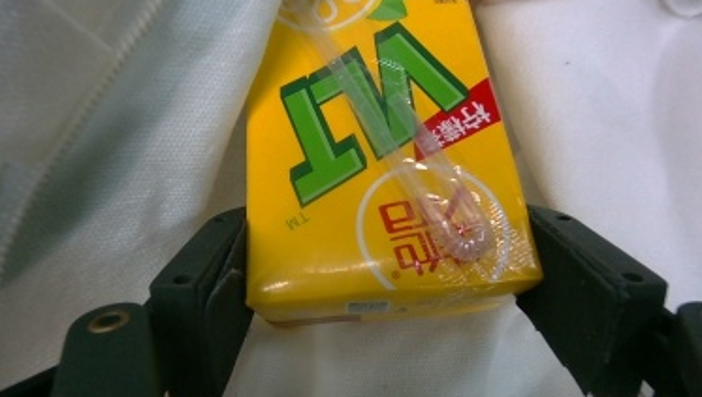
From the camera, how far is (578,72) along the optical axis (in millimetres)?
134

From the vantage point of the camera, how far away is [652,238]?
0.394 feet

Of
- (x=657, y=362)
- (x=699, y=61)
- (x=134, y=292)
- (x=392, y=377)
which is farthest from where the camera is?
(x=699, y=61)

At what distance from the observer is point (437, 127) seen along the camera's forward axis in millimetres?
88

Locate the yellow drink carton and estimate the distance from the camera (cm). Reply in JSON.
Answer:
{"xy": [386, 160], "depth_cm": 8.4}

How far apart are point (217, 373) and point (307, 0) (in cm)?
8.3

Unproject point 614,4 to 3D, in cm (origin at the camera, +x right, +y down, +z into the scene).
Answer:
(9.3, -6.8, 14.5)

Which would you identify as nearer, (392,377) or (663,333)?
(663,333)

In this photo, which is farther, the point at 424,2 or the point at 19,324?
the point at 424,2

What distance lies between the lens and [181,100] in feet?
0.282

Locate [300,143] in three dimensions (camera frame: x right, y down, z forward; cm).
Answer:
(-1.1, -1.1, 8.5)

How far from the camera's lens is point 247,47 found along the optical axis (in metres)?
0.092

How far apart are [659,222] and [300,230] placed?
112 millimetres

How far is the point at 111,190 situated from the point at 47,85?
26 mm

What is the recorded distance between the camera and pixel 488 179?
8.4 centimetres

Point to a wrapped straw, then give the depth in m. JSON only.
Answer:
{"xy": [424, 164], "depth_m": 0.084}

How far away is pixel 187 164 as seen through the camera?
92 millimetres

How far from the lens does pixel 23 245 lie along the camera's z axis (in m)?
0.071

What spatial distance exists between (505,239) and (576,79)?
84 millimetres
